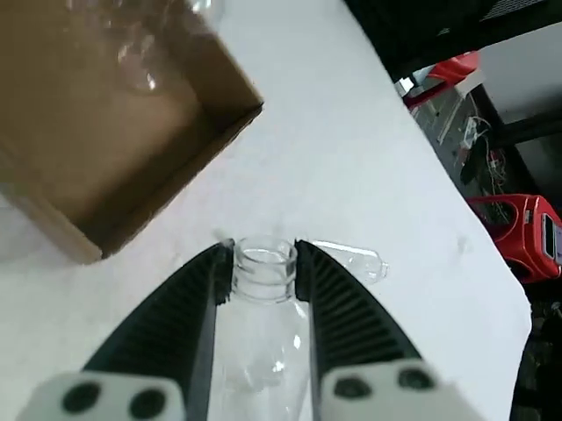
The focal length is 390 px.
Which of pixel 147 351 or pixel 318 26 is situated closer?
pixel 147 351

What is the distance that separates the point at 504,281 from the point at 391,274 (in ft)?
0.769

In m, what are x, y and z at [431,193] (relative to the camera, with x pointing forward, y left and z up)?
(0.475, -0.171, 0.021)

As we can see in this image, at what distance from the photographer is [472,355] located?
465 millimetres

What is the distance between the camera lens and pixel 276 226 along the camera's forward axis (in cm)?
33.3

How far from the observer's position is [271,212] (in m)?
0.334

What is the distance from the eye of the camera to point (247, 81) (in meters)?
0.276

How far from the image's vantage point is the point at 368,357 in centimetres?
8.7

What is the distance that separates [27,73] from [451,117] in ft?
5.763

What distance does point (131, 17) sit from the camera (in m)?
0.285

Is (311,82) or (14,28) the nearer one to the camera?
(14,28)

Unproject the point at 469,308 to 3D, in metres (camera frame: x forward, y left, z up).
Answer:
(0.486, -0.220, -0.119)

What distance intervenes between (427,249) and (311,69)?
236mm

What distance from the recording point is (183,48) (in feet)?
0.925

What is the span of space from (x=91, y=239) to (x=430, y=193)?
1.218 feet

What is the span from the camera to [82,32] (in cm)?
26.6
